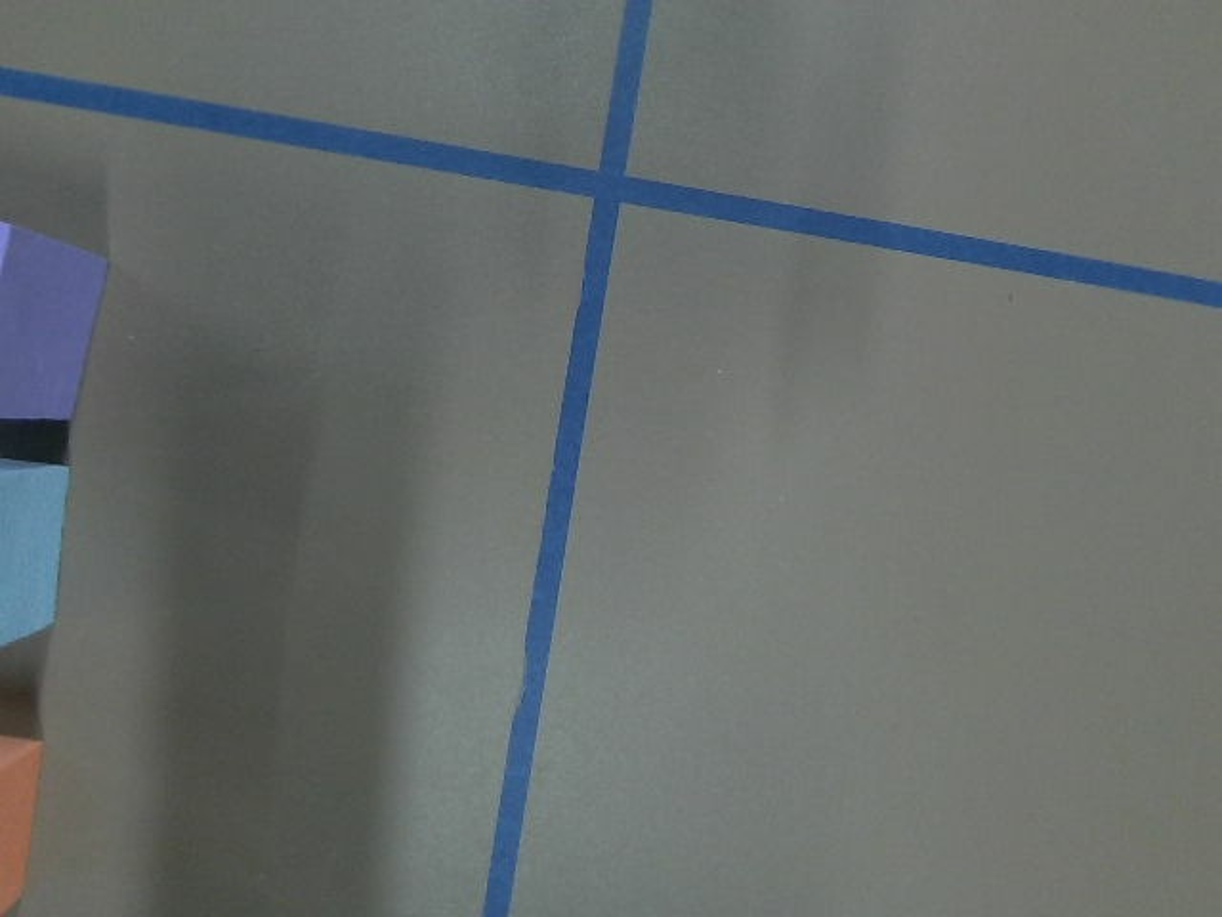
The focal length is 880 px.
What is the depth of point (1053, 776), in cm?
36.3
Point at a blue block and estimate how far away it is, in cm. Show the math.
Pixel: (29, 554)
Opposite edges: (34, 465), (34, 635)
Apparent size = 635 - 465 = 170 px
Real size ~ 6.4 cm
Depth = focal length * real size / apparent size = 880 * 6.4 / 170 = 33.1 cm
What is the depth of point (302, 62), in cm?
32.8
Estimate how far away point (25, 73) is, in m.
0.320
